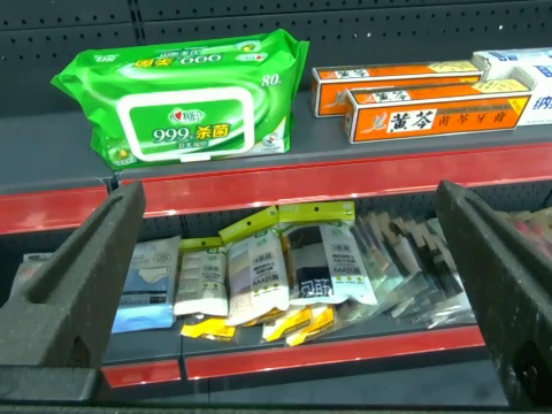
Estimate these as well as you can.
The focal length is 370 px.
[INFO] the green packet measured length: 0.189 metres
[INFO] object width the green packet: 0.108 metres
